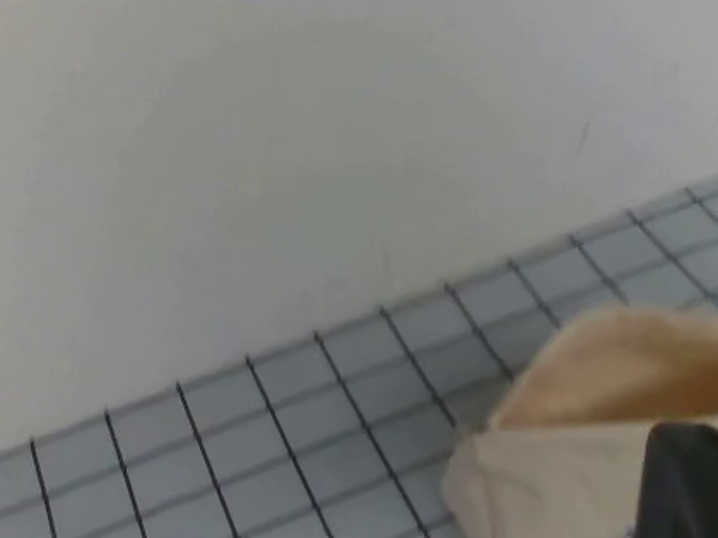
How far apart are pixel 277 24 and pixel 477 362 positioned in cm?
26.8

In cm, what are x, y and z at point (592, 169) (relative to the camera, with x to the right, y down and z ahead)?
(15.7, -6.7, 70.1)

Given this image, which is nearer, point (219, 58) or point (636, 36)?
point (219, 58)

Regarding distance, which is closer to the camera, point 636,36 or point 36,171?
point 36,171

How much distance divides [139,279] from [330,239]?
12.2 centimetres

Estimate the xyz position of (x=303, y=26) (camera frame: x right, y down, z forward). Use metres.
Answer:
(-0.029, -0.126, 0.531)

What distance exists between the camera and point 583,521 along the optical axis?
0.53 metres

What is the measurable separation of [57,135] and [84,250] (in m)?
0.08

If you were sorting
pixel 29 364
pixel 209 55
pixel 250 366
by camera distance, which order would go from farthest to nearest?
pixel 250 366 > pixel 29 364 > pixel 209 55

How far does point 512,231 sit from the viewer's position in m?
0.71

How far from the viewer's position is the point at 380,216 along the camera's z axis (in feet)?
2.12

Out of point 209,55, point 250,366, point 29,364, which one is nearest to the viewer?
point 209,55

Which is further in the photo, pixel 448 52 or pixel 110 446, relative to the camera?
pixel 110 446

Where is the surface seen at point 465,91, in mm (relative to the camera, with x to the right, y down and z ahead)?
(63, -105, 607)

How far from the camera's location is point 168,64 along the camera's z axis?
51.3 cm

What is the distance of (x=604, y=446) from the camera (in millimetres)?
502

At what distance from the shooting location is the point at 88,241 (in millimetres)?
566

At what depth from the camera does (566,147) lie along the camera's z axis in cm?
67.5

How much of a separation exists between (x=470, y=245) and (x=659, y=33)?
0.18 metres

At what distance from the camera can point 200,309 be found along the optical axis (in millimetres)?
637

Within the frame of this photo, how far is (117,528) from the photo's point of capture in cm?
62.2

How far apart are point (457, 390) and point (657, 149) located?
218 millimetres

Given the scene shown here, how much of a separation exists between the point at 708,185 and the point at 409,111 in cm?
28.2
